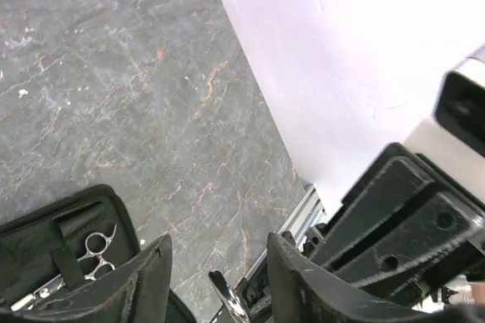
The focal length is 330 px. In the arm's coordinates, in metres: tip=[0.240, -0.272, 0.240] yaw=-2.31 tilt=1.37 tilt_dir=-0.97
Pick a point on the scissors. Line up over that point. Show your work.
Scissors: at (26, 300)
Where the gripper would land: (38, 286)
Error right in the image ≈ -0.008 m
Error up in the image ≈ -0.012 m
Image right, in the arm's axes = (cos(yaw), sin(yaw)) = (cos(-2.31), sin(-2.31)) = (-0.674, -0.739)
Image up, in the arm's axes = (-sin(yaw), cos(yaw)) = (0.739, -0.674)
Move = error right · image right + error up · image up = -0.008 · (-0.674, -0.739) + (-0.012) · (0.739, -0.674) = (-0.003, 0.014) m
Target = tip + move = (0.240, -0.272) + (-0.003, 0.014) = (0.237, -0.258) m
Distance to move = √((-0.003)² + 0.014²) = 0.014 m
Already lined up (within 0.02 m)? 0.014 < 0.02, so yes
